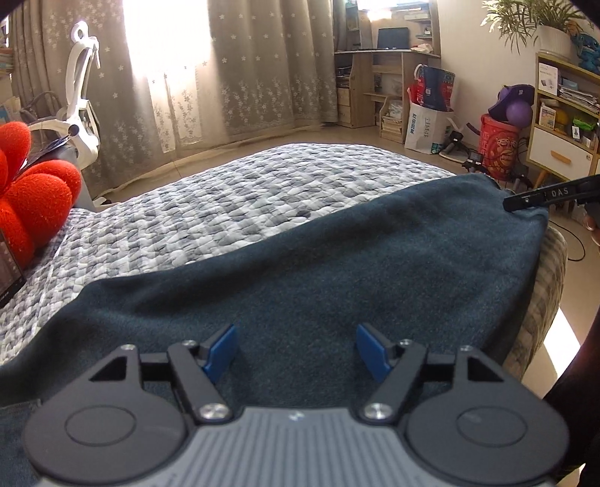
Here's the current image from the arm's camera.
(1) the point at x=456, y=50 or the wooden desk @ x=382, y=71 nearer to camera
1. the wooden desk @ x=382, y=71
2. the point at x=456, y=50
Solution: 2
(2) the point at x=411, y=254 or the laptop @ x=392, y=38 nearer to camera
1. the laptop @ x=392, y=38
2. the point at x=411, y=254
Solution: 2
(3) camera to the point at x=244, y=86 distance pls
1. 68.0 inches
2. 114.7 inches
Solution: 1
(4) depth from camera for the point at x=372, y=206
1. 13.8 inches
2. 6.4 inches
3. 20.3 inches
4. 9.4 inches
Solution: 4
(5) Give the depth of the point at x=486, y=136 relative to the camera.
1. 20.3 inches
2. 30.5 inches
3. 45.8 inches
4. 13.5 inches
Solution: 3
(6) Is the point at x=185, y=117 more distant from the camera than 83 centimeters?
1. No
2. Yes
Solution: 2
